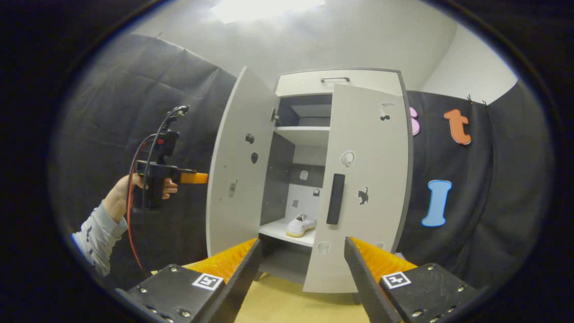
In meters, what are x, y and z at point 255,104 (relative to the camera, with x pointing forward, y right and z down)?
(0.510, -0.107, -0.214)

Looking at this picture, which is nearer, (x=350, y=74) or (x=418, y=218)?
(x=350, y=74)

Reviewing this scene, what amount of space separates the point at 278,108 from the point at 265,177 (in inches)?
12.62

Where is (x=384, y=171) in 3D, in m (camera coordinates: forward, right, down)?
(0.402, 0.275, 0.027)

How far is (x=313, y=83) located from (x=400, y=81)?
0.361 m

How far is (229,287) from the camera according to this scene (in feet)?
0.201

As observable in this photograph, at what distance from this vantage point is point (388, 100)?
0.439m

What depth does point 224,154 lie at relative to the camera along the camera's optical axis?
0.409m

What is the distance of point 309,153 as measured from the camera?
32.74 inches

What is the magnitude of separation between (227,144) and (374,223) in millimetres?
475

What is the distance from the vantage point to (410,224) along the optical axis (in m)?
0.673

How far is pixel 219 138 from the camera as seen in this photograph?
39.0cm

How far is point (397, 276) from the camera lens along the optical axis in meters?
0.052

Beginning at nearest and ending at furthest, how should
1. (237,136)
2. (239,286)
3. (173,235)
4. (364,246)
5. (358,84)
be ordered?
(239,286)
(364,246)
(237,136)
(358,84)
(173,235)

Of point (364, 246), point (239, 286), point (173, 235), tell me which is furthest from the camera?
point (173, 235)

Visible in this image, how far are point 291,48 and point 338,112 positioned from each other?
1327 mm

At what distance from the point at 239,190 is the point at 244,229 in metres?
0.159

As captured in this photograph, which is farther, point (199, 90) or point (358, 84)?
point (199, 90)

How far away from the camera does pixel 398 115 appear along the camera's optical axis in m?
0.418

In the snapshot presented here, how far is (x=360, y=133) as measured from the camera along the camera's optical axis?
1.453ft

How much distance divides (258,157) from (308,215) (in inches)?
17.15

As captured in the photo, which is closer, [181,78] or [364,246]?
[364,246]

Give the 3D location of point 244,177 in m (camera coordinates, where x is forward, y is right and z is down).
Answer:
(0.493, -0.131, 0.056)
